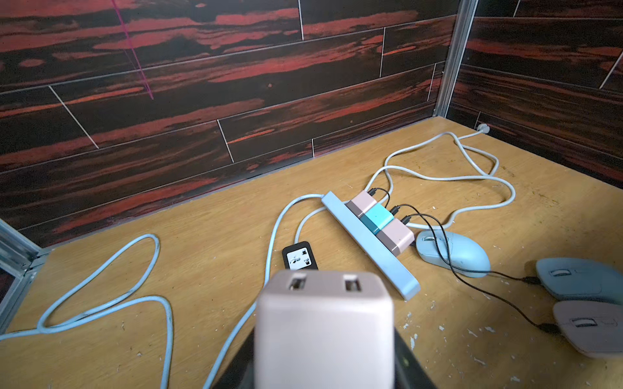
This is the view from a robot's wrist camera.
What depth does the camera see the spot at [505, 310] at? Report lengths in centimetres.

It's about 30.0 cm away.

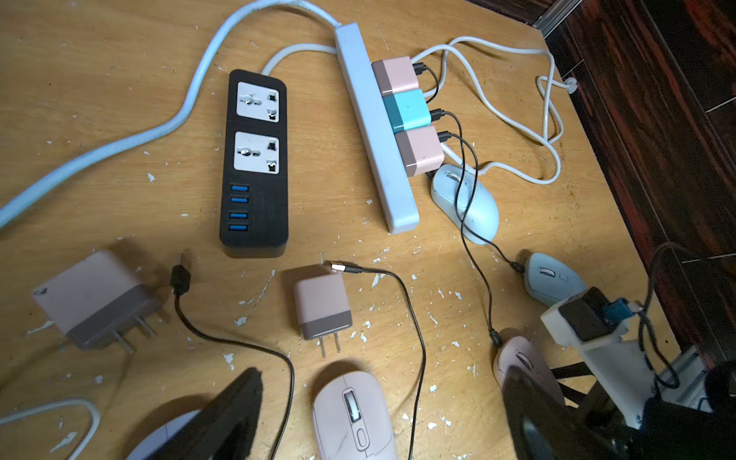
What depth does the camera see the grey-blue mouse at [554, 278] at? Report lengths in centimetres.

It's about 33.3 cm away.

